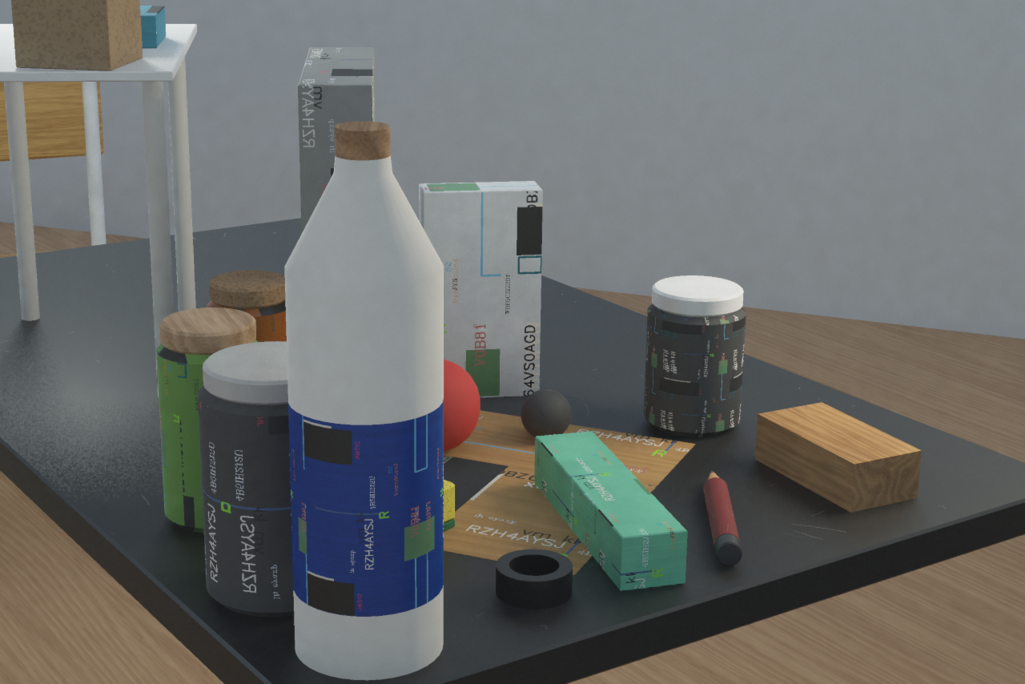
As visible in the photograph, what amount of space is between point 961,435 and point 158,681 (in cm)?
190.6

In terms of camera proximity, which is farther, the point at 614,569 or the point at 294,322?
the point at 614,569

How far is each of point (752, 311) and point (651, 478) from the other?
3.435 metres

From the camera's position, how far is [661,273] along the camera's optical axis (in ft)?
15.656

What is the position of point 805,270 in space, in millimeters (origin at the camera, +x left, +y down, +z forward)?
(-785, -192, 4620)

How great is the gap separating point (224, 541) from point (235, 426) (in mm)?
77

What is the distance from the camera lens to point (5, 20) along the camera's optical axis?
5325 millimetres

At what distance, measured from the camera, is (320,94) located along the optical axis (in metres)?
1.242

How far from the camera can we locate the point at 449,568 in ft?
3.711

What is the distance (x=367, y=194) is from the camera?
36.46 inches

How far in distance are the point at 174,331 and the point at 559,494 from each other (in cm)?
29.0

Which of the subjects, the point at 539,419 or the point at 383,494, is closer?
the point at 383,494

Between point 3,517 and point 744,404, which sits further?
point 3,517

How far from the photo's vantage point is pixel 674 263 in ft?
15.581

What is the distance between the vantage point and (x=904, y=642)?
2.828 meters

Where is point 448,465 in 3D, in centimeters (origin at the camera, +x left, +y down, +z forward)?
(4.9, 9.4, 130.5)

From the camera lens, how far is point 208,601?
1.079 metres
